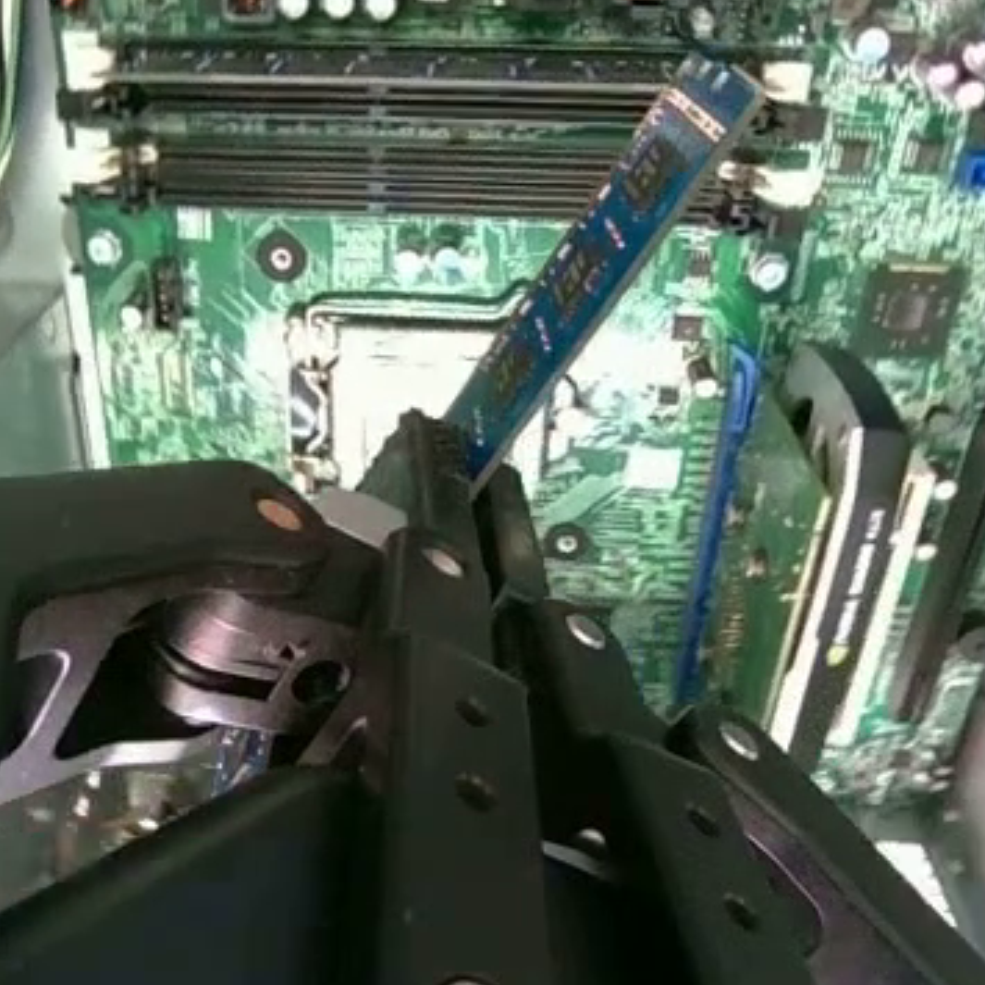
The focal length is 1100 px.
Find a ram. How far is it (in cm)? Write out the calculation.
Pixel: (603, 251)
Endpoints: (469, 437), (731, 69)
Size in pixels = sqrt((731 - 469)^2 + (437 - 69)^2) = 452 px
Real size: about 6.0 cm
Distance = focal length * real size / size in pixels = 1100 * 6.0 / 452 = 14.6 cm
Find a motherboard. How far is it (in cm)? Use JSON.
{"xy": [869, 267], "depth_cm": 25.0}
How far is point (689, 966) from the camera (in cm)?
7.9
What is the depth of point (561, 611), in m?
0.131
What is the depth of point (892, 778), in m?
0.330
